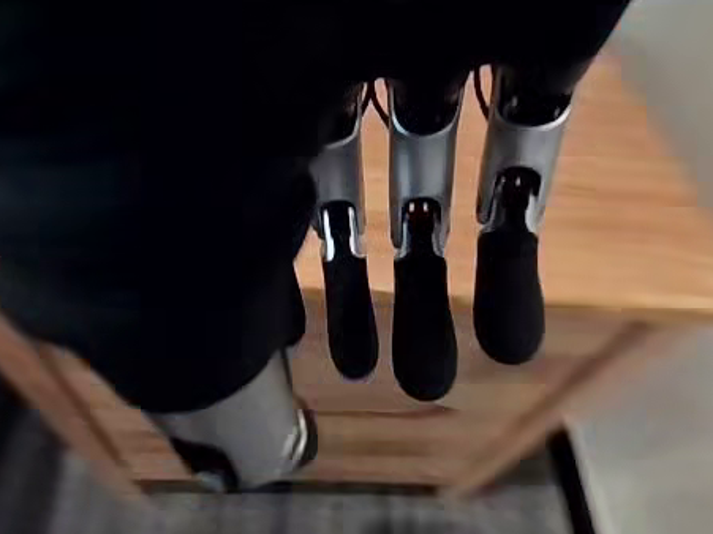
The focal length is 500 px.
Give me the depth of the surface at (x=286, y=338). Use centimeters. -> About 10.7cm from the camera.
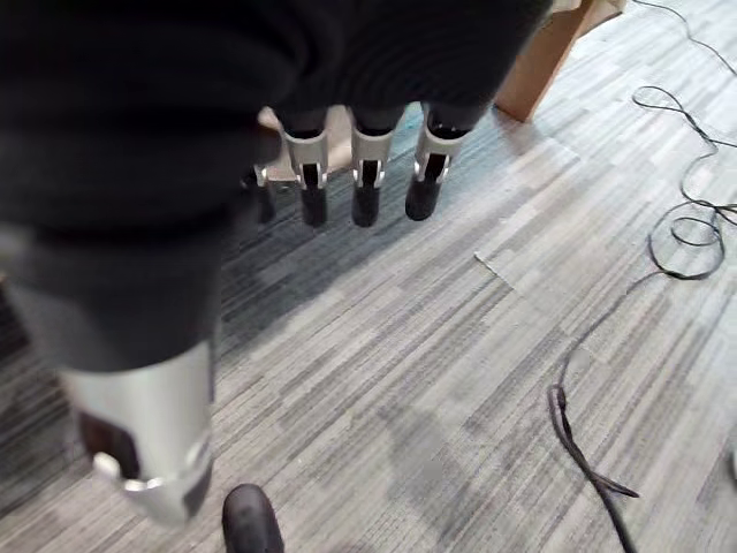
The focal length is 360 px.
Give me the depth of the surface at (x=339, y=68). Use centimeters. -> About 6.9cm from the camera.
